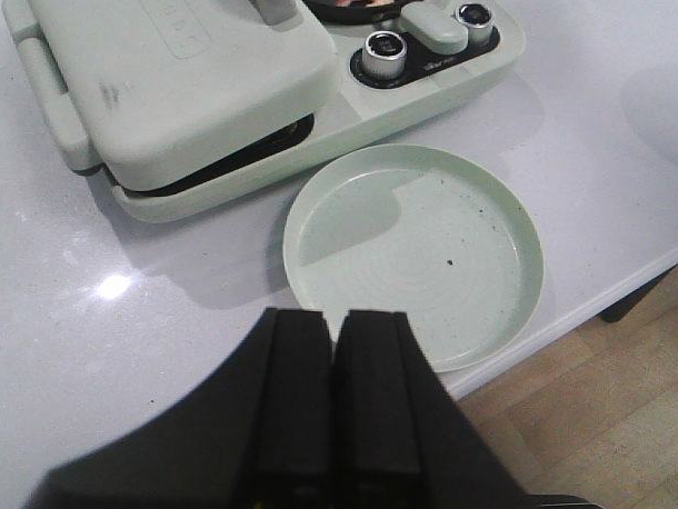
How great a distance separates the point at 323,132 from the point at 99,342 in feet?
0.68

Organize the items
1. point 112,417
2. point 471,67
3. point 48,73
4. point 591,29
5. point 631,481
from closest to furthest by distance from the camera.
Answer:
point 112,417
point 48,73
point 471,67
point 591,29
point 631,481

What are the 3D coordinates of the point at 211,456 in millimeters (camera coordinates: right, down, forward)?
(-16, 25, 69)

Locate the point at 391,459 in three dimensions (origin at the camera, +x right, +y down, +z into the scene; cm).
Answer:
(0.7, 2.7, 7.3)

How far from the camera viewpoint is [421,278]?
1.284 ft

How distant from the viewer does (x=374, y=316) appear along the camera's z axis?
110mm

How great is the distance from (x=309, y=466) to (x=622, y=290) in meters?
0.39

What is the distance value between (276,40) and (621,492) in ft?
3.59

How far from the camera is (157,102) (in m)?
0.33

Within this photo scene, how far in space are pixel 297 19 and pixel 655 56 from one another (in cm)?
37.6

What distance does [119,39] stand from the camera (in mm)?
354

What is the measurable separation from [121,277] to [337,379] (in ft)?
1.07

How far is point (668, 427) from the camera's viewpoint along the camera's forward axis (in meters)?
1.13

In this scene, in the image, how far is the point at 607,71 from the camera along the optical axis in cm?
50.8

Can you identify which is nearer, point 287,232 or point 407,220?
point 287,232

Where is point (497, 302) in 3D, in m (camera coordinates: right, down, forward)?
(0.111, 0.034, 0.384)

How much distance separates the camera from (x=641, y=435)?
3.676 ft

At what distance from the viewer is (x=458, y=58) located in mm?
426

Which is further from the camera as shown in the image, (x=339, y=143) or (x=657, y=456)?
(x=657, y=456)

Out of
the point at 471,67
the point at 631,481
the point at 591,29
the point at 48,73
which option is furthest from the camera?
the point at 631,481

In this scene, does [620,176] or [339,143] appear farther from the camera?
[620,176]

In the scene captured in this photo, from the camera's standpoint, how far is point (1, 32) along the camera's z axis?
50.2 cm
